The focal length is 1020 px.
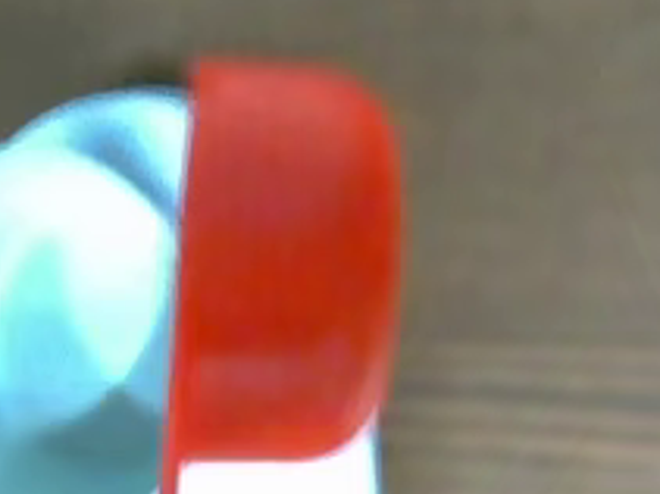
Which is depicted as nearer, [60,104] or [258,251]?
[258,251]

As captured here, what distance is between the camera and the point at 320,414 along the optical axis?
119 mm

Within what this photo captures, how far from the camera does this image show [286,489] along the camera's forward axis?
329 millimetres

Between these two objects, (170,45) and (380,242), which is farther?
(170,45)

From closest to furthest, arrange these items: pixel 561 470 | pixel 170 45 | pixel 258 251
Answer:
1. pixel 258 251
2. pixel 561 470
3. pixel 170 45

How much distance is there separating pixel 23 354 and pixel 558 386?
0.18 m

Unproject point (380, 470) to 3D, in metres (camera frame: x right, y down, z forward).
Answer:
(0.016, 0.075, 0.344)

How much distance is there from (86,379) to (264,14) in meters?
0.14

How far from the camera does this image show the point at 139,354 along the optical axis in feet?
1.08

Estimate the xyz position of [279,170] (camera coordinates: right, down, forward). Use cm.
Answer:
(-0.6, -0.9, 12.2)

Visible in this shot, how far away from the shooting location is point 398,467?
34.2 centimetres

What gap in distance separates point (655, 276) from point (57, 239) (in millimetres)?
189

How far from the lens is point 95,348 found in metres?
0.34

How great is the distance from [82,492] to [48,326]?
0.192ft

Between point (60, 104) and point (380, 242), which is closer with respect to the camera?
point (380, 242)

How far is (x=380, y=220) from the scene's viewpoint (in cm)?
12.3

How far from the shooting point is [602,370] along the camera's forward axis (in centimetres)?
32.3

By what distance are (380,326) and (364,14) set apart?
0.24 meters

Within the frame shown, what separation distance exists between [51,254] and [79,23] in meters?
0.10

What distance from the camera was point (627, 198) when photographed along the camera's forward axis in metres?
0.32

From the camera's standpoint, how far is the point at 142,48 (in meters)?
0.38

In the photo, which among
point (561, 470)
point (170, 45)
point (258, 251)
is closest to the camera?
point (258, 251)

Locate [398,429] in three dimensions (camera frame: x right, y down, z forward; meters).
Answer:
(0.022, 0.061, 0.343)
